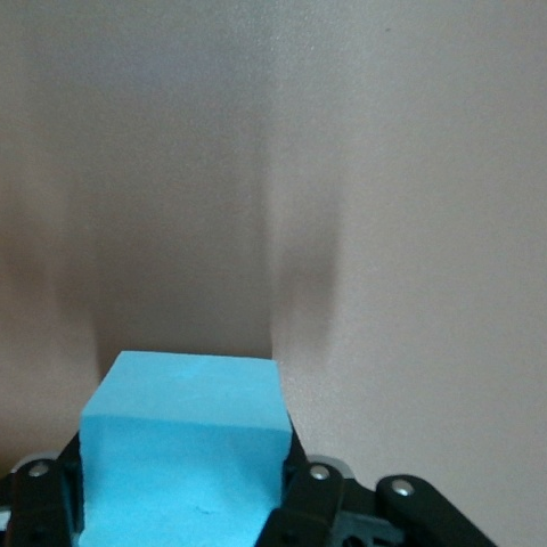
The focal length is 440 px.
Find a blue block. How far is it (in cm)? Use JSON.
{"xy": [186, 433], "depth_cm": 11.9}
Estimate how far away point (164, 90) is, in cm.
16.2
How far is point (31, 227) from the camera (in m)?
0.171
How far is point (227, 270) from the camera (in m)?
0.173
